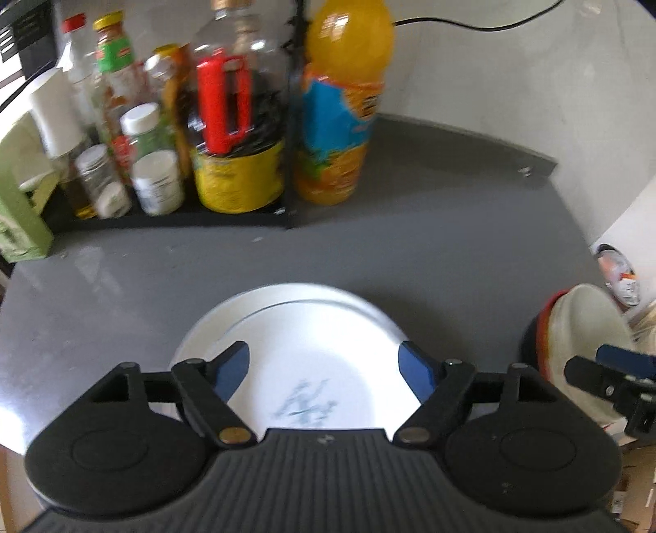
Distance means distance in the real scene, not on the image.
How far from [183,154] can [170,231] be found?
3.76 inches

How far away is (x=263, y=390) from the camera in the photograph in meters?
0.258

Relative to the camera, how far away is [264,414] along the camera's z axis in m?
0.248

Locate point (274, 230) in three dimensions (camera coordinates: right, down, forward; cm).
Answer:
(-5.8, -5.0, 35.8)

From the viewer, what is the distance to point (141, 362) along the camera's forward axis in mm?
257

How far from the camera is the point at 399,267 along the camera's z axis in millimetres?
356

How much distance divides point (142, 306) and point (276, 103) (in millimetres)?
250

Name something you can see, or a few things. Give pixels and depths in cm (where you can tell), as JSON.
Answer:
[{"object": "white plate", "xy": [303, 352], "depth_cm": 27.8}, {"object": "tall orange juice bottle", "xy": [342, 102], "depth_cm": 25.8}, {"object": "green box", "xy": [20, 221]}]

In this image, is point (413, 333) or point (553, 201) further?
point (553, 201)

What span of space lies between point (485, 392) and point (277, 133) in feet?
0.903

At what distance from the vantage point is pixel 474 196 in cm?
44.8

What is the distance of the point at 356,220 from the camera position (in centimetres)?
38.3

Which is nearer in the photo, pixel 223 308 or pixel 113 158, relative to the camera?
pixel 223 308

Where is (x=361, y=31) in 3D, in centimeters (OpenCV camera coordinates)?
(3.3, -20.8, 20.0)

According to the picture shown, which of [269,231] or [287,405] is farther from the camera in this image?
[269,231]

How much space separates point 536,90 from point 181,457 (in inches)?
25.75

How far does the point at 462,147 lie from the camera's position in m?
0.495

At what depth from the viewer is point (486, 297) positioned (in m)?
0.350
